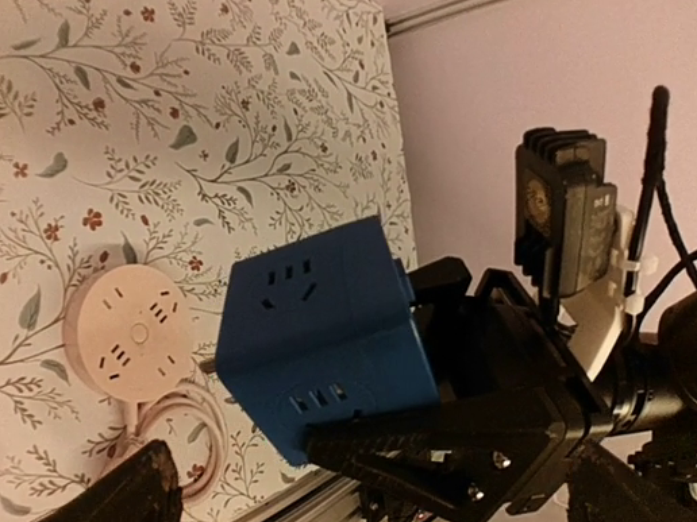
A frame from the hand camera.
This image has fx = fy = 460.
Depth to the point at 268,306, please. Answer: Its depth is about 14.2 cm.
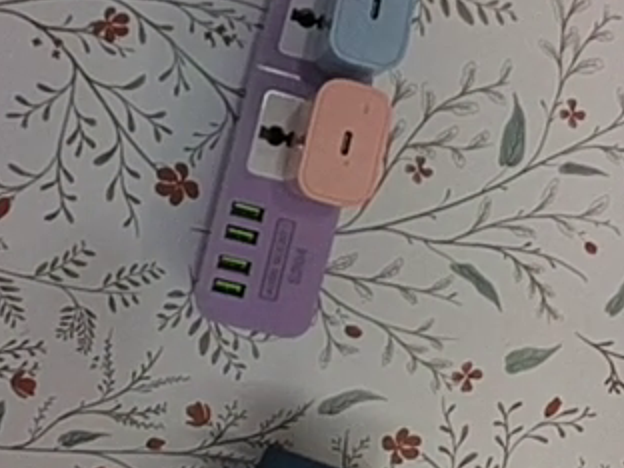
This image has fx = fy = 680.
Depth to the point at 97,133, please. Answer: Its depth is about 28.5 cm.
